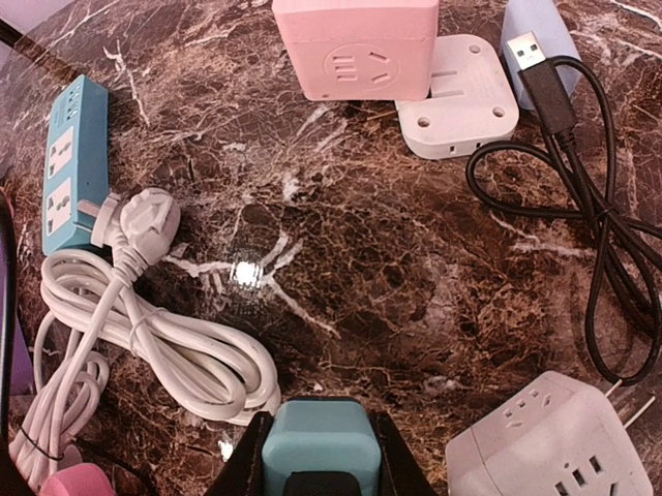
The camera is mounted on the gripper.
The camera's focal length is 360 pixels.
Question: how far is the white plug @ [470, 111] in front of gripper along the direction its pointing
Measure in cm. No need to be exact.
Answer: 9 cm ahead.

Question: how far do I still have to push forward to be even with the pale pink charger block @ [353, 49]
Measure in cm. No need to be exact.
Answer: The pale pink charger block @ [353, 49] is 8 cm ahead.

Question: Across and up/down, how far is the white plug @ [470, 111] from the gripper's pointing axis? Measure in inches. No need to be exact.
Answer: To center the white plug @ [470, 111] on the tool axis, the gripper moves 3 in to the right and 3 in up.

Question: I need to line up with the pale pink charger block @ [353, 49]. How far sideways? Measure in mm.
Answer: Approximately 11 mm to the right.

